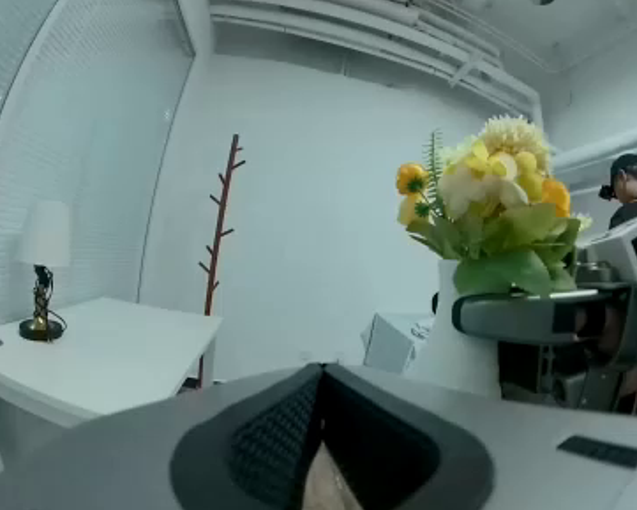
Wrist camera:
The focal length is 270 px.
Nearer to camera: the bare coat stand near (221, 214), or pixel (496, 82)?
A) the bare coat stand near (221, 214)
B) pixel (496, 82)
-> A) the bare coat stand near (221, 214)
Tell me the distance from the viewpoint to the table near (94, 353).
A) 0.86 m
B) 0.59 m
-> B) 0.59 m
What is the direct line distance between the table near (94, 353) and the bare coat stand near (221, 214)?
A) 1.54 m
B) 1.02 m
-> B) 1.02 m
How far back from the lens is pixel (357, 262)?
A) 3.90 m
B) 2.05 m
C) 1.07 m
-> B) 2.05 m
What's the range from the camera to pixel (124, 345)?
A) 1.55 m
B) 0.71 m
C) 3.41 m
D) 7.49 m
-> B) 0.71 m
At what distance from the camera does pixel (410, 336) appear?
A) 1.56 m
B) 2.40 m
-> A) 1.56 m
